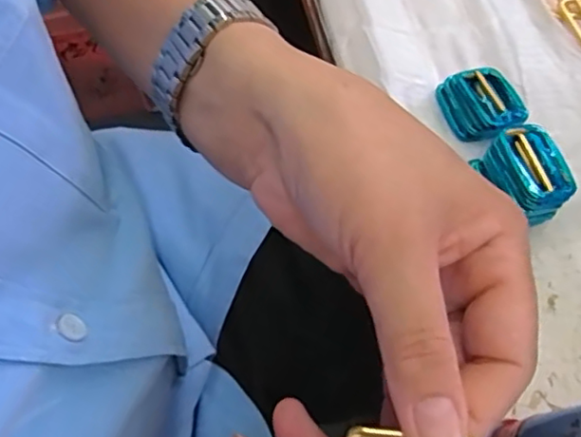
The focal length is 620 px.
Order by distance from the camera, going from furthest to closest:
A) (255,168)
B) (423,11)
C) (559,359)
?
(423,11), (559,359), (255,168)

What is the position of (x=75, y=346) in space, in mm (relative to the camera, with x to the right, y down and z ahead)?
(-79, 47, 231)

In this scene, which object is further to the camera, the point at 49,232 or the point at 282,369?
the point at 282,369

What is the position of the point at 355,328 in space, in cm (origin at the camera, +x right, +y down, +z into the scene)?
(4.1, 6.8, 38.6)

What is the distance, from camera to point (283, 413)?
23.9cm

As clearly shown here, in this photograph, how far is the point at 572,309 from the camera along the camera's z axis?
0.317 metres

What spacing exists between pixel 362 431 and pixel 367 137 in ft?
0.318

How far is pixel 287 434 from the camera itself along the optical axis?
236 millimetres

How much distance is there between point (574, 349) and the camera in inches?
12.12

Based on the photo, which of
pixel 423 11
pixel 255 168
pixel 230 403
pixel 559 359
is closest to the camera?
pixel 255 168

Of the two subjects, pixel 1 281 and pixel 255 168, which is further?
pixel 255 168

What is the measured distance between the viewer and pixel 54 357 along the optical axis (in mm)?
223

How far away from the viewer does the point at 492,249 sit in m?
0.213

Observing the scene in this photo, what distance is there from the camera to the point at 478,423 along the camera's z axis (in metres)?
0.201

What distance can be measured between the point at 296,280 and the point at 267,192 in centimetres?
17.1

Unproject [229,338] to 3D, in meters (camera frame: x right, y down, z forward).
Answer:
(-0.037, 0.073, 0.383)

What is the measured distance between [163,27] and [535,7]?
0.899 feet

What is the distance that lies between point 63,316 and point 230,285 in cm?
15.1

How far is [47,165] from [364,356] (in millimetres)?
228

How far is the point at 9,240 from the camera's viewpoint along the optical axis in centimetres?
21.2

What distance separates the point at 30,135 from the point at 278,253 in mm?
212

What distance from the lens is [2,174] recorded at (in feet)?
0.672

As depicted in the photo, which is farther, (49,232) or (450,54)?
(450,54)
